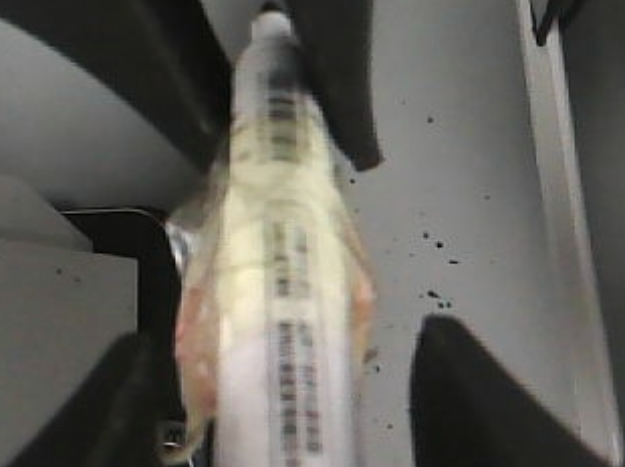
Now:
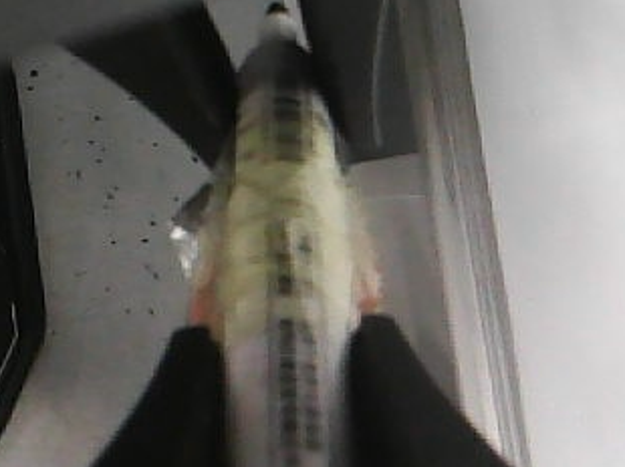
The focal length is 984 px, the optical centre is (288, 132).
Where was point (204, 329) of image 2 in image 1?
on the gripper
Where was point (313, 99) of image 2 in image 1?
moved
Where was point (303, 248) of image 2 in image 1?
moved
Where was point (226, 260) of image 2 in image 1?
moved
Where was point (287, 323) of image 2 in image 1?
moved
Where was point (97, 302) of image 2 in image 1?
out of view
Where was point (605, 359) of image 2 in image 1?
out of view
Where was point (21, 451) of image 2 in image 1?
out of view
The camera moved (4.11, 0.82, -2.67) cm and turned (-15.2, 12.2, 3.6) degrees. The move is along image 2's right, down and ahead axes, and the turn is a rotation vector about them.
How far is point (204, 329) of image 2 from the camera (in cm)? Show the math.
In image 1: it moves with the camera, so can't triangulate
Estimated depth: about 11.2 cm
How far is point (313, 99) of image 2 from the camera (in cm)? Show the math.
In image 1: it moved, so can't triangulate
Estimated depth: about 14.4 cm
